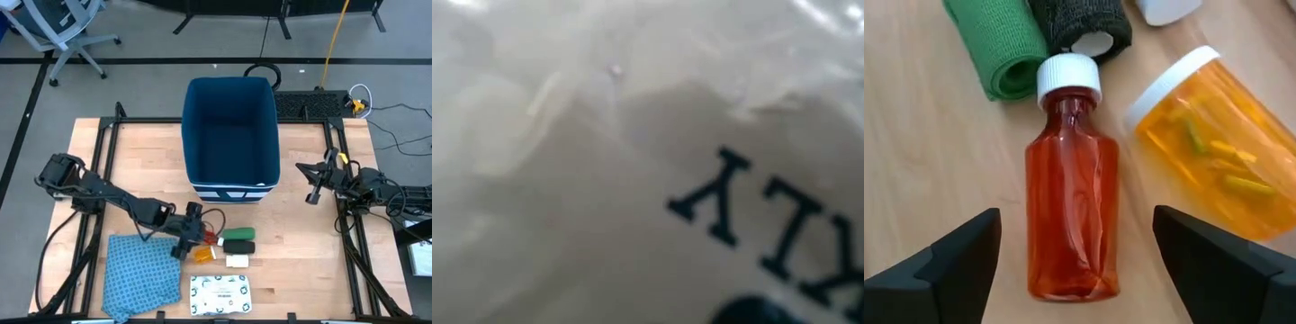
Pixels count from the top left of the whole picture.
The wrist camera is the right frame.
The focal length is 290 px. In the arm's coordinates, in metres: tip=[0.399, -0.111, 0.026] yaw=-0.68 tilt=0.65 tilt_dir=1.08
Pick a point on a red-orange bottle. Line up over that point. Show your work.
Red-orange bottle: at (1072, 216)
Where the gripper would land: (1075, 215)
Offset right in the picture ~ -0.001 m
Offset up in the picture ~ -0.001 m
Picture right, in the arm's axes = (cos(yaw), sin(yaw)) = (cos(-0.68), sin(-0.68)) = (0.778, -0.629)
Picture up, in the arm's axes = (-sin(yaw), cos(yaw)) = (0.629, 0.778)
Move = offset right * picture right + offset up * picture up = -0.001 * (0.778, -0.629) + (-0.001) * (0.629, 0.778) = (-0.001, 0.000) m
Goal = tip + move = (0.399, -0.111) + (-0.001, 0.000) = (0.398, -0.111) m
Distance to move = sqrt((-0.001)**2 + 0.000**2) = 0.001 m
Lined up before the move (within 0.02 m)? 0.001 < 0.02, so yes
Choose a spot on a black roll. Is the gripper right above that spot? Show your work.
Black roll: at (1083, 26)
Where the gripper would land: (1075, 215)
Offset right in the picture ~ 0.006 m
Offset up in the picture ~ 0.075 m
Picture right, in the arm's axes = (cos(yaw), sin(yaw)) = (cos(-0.68), sin(-0.68)) = (0.778, -0.629)
Picture up, in the arm's axes = (-sin(yaw), cos(yaw)) = (0.629, 0.778)
Move = offset right * picture right + offset up * picture up = 0.006 * (0.778, -0.629) + 0.075 * (0.629, 0.778) = (0.052, 0.055) m
Goal = tip + move = (0.399, -0.111) + (0.052, 0.055) = (0.451, -0.056) m
Distance to move = sqrt(0.052**2 + 0.055**2) = 0.076 m
Lined up (within 0.02 m)? 0.076 >= 0.02, so no
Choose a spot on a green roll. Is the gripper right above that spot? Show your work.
Green roll: at (1001, 45)
Where the gripper would land: (1075, 215)
Offset right in the picture ~ -0.029 m
Offset up in the picture ~ 0.072 m
Picture right, in the arm's axes = (cos(yaw), sin(yaw)) = (cos(-0.68), sin(-0.68)) = (0.778, -0.629)
Picture up, in the arm's axes = (-sin(yaw), cos(yaw)) = (0.629, 0.778)
Move = offset right * picture right + offset up * picture up = -0.029 * (0.778, -0.629) + 0.072 * (0.629, 0.778) = (0.023, 0.074) m
Goal = tip + move = (0.399, -0.111) + (0.023, 0.074) = (0.422, -0.037) m
Distance to move = sqrt(0.023**2 + 0.074**2) = 0.077 m
Lined up (within 0.02 m)? 0.077 >= 0.02, so no
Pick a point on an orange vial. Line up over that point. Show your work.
Orange vial: at (1226, 143)
Where the gripper would land: (1075, 215)
Offset right in the picture ~ 0.054 m
Offset up in the picture ~ 0.023 m
Picture right, in the arm's axes = (cos(yaw), sin(yaw)) = (cos(-0.68), sin(-0.68)) = (0.778, -0.629)
Picture up, in the arm's axes = (-sin(yaw), cos(yaw)) = (0.629, 0.778)
Move = offset right * picture right + offset up * picture up = 0.054 * (0.778, -0.629) + 0.023 * (0.629, 0.778) = (0.056, -0.016) m
Goal = tip + move = (0.399, -0.111) + (0.056, -0.016) = (0.455, -0.127) m
Distance to move = sqrt(0.056**2 + (-0.016)**2) = 0.058 m
Lined up before the move (within 0.02 m)? 0.058 >= 0.02, so no
